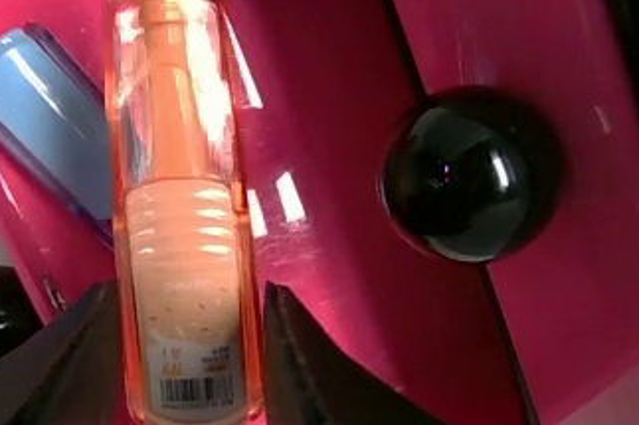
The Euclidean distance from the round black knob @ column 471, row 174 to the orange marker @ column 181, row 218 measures 5 centimeters.
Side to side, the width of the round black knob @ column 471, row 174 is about 3 centimeters.
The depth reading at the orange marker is 14 centimeters.
